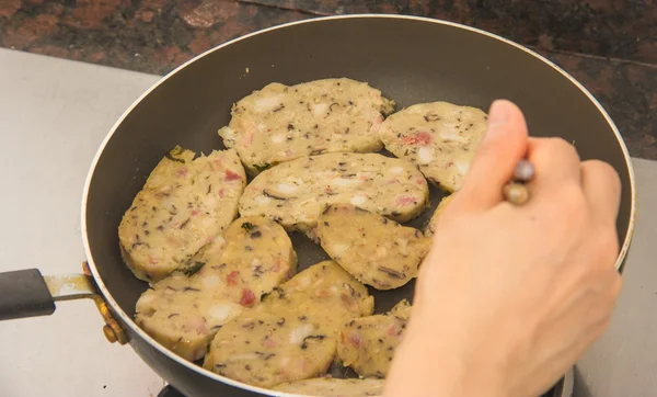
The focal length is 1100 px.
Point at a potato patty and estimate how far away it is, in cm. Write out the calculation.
Pixel: (332, 186)
Edge pixels: (240, 200), (426, 182)
Apparent span = √((426 - 240)² + (200 - 182)²) = 187 px
Physical span ≈ 8.8 cm
Distance = focal length · physical span / apparent span = 1100 · 8.8 / 187 = 51.8 cm
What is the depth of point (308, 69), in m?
0.564
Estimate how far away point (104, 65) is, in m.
0.629
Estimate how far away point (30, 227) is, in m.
0.555
